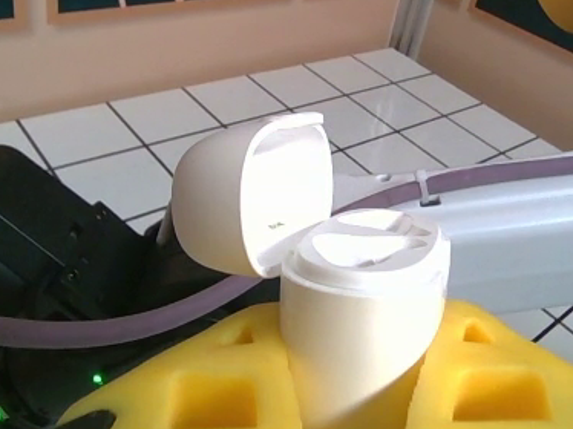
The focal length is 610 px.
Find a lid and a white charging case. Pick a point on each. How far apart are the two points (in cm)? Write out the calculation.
Lid: at (255, 201), depth ≈ 8.3 cm
White charging case: at (357, 290), depth ≈ 7.1 cm
Gap in the image plane ≈ 1.6 cm
Depth gap = 8.3 − 7.1 = 1.2 cm
Distance = √(gap in the image plane² + depth gap²) = √(1.6² + 1.2²) = 2.0 cm
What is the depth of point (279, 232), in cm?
8.8
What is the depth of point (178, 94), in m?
0.760
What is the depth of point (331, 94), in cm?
83.8
